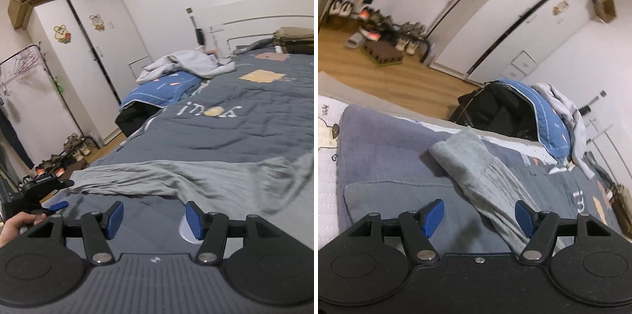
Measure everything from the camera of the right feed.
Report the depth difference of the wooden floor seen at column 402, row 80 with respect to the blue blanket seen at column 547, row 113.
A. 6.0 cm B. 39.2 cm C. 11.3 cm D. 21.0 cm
B
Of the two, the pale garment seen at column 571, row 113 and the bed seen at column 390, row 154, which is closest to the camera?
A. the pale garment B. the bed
B
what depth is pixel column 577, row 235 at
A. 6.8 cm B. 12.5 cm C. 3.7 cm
A
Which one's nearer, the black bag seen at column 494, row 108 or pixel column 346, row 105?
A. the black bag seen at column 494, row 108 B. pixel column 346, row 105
B
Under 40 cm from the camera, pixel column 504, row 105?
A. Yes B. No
B
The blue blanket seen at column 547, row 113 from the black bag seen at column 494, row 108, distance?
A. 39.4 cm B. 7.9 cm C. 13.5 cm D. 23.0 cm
D
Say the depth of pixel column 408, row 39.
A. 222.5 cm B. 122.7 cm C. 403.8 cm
B
